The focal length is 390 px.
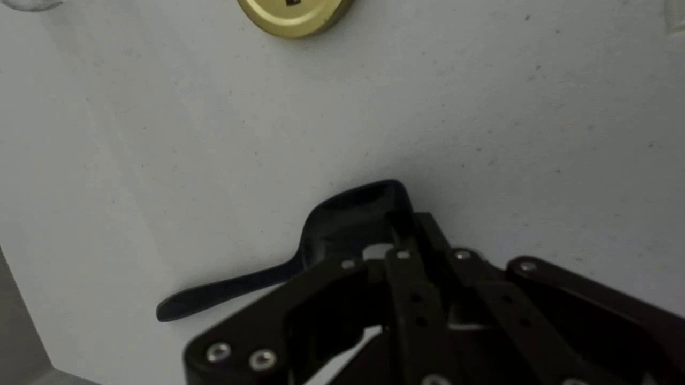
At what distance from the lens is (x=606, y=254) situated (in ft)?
0.556

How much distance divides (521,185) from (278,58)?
13.4cm

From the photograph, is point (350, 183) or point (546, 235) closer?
point (546, 235)

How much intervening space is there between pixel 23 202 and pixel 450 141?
0.401m

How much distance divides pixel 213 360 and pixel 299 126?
5.88 inches

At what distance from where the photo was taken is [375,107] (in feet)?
0.627

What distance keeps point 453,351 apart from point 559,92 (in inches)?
4.91

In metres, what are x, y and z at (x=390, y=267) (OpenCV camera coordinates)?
(0.015, 0.022, 0.120)

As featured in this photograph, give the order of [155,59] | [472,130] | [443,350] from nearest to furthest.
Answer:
[443,350], [472,130], [155,59]

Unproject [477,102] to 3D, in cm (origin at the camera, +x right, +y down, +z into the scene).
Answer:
(5.9, -4.0, 17.1)

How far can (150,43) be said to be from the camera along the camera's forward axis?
0.781ft

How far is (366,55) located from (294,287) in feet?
0.399

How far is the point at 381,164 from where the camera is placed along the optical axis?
0.200 metres

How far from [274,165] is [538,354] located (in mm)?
178

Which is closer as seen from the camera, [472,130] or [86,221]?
[472,130]

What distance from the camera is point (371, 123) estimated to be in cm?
19.5

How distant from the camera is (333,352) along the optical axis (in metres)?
0.116

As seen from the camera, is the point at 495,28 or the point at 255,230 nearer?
the point at 495,28

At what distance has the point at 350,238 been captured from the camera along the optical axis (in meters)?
0.181

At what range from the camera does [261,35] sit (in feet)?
0.669

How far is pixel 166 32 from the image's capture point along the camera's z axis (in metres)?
0.230

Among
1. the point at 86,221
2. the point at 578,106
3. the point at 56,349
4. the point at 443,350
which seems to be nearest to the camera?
the point at 443,350

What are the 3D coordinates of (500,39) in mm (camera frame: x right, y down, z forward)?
(64, -63, 159)
